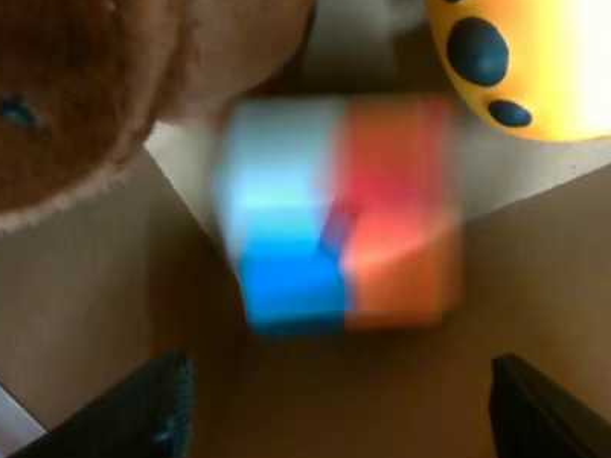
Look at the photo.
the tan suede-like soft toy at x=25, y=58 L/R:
left
